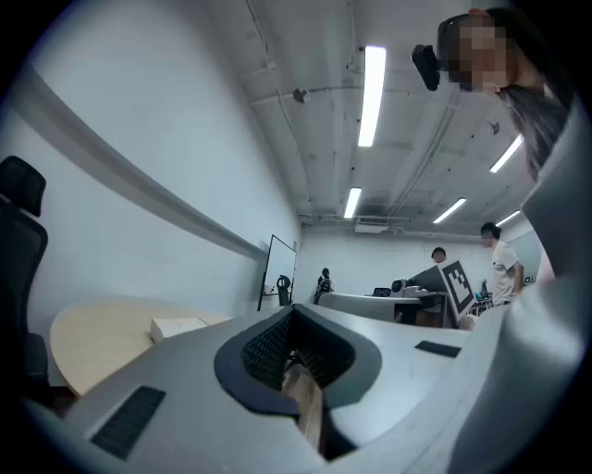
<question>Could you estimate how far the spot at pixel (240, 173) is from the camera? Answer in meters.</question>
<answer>1.45 meters</answer>
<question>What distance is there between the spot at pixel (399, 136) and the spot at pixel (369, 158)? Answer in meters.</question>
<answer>0.72 meters</answer>
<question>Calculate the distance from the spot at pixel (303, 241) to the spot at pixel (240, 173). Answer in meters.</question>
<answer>3.50 meters</answer>
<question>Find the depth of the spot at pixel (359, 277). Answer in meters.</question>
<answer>3.96 meters</answer>
